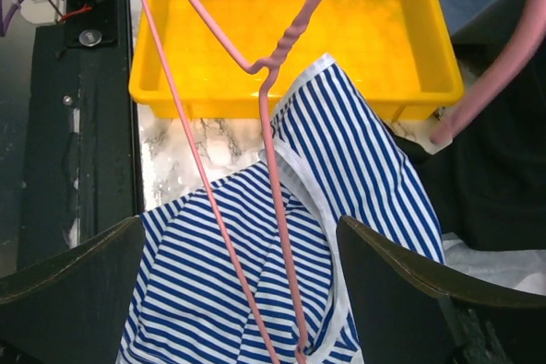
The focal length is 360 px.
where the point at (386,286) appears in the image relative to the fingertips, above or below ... below
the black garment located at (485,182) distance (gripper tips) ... 26.1 centimeters
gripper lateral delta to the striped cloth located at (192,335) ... 4.8 centimeters left
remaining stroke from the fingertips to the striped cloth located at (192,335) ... 1.9 centimeters
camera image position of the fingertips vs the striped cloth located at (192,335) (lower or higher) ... higher
